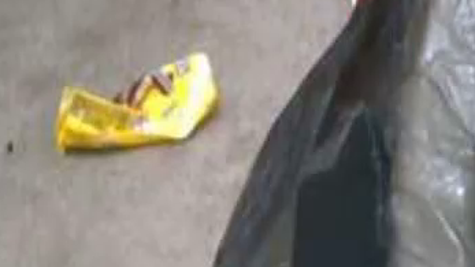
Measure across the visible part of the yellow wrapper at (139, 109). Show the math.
Actual size ≈ 18.4 cm
Edges: (55, 131), (217, 89)
Size in pixels = √((217 − 55)² + (131 − 89)²) = 167 px
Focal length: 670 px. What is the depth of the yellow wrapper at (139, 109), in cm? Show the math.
Depth = focal length × actual size / size in pixels = 670 × 18.4 / 167 = 73.8 cm
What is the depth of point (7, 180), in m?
0.711
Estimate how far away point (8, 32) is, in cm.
86.4
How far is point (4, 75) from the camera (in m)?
0.811
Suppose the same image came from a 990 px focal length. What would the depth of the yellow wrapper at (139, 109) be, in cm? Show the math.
Depth = focal length × actual size / size in pixels = 990 × 18.4 / 167 = 109.1 cm
